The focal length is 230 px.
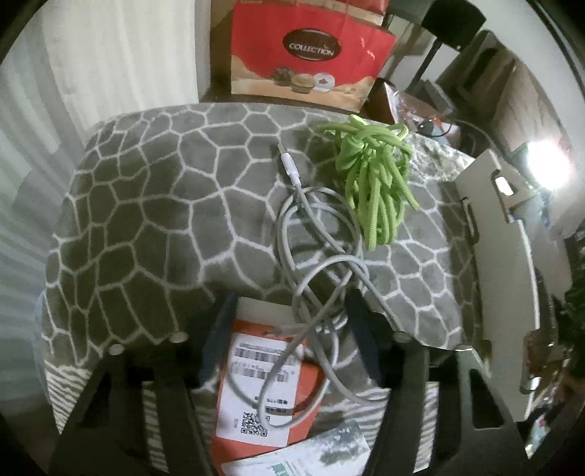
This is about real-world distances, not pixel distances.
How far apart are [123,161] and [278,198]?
0.451 feet

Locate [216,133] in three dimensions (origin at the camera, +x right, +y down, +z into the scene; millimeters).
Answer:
(-61, -84, 166)

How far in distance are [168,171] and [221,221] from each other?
0.203ft

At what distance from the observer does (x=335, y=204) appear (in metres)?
0.159

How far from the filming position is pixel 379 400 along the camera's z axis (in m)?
0.109

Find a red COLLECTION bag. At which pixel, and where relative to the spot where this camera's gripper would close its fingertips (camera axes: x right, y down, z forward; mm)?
(311, 55), offset (44, -412, 228)

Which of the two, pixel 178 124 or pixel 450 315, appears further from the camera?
pixel 178 124

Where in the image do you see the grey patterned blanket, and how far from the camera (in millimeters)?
(146, 219), 131 millimeters

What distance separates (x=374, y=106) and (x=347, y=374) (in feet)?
2.053

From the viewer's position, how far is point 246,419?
94mm

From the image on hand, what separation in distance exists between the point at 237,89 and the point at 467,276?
1.824 ft

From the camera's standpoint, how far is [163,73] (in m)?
0.236

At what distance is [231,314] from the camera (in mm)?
101

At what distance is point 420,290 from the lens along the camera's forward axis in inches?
5.75

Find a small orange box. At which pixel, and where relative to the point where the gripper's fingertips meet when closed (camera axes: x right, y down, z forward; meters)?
(248,389), offset (-0.023, 0.050, -0.028)

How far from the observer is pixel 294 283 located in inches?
5.24

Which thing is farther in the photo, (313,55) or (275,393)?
(313,55)

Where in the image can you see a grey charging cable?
[318, 234]

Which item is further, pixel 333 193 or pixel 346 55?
pixel 346 55

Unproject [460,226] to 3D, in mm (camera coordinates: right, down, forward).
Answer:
(170, -9, 180)

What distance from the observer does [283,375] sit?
110 millimetres
